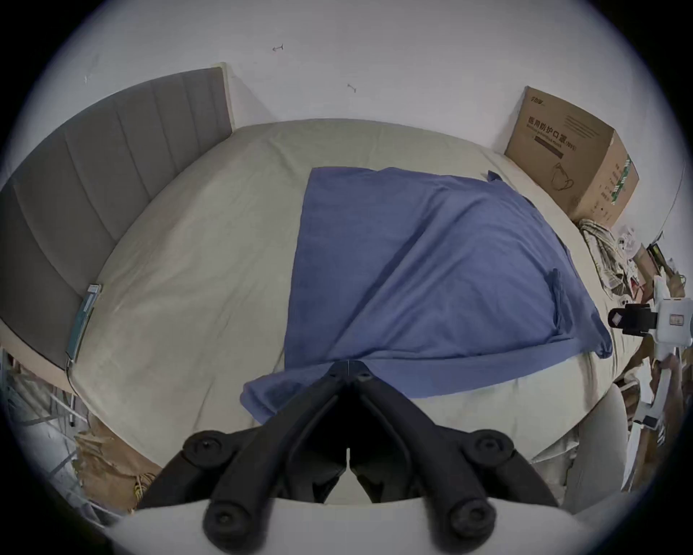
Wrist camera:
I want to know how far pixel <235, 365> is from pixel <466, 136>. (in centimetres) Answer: I get 129.5 cm.
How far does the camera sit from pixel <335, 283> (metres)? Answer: I'd say 0.234 m.
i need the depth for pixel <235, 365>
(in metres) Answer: I'd estimate 0.173 m.
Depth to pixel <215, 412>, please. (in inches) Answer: The camera is 5.6 in from pixel <215, 412>.
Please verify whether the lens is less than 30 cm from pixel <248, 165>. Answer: no
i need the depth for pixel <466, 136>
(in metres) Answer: I'd estimate 0.803 m.
